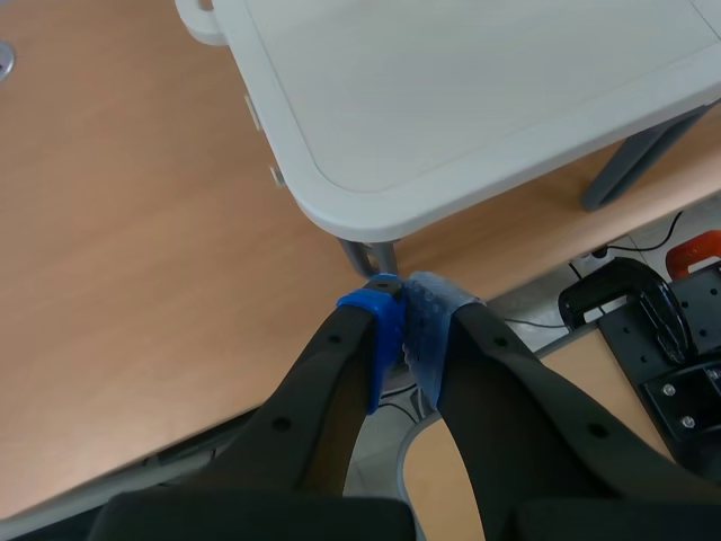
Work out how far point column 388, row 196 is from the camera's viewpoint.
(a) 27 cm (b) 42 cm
a
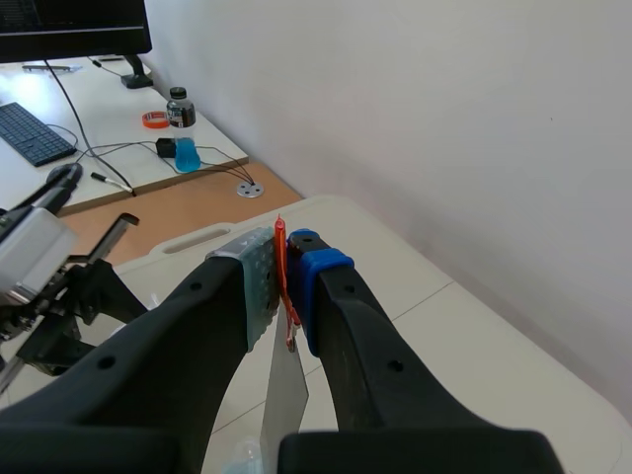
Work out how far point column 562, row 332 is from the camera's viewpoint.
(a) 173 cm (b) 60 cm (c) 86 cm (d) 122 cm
b
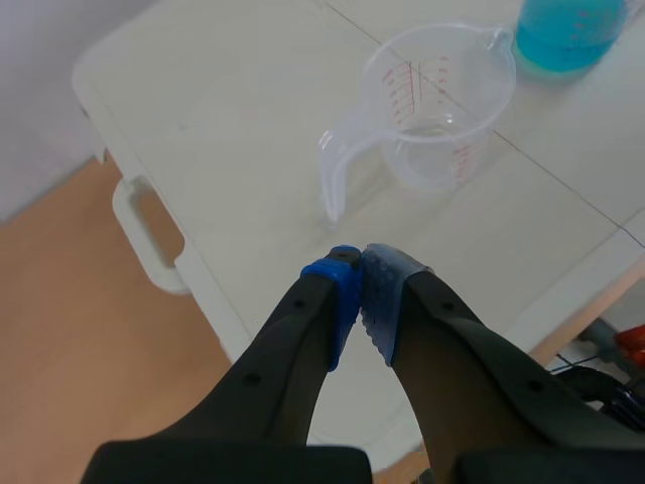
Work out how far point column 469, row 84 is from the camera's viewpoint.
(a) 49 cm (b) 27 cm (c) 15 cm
b
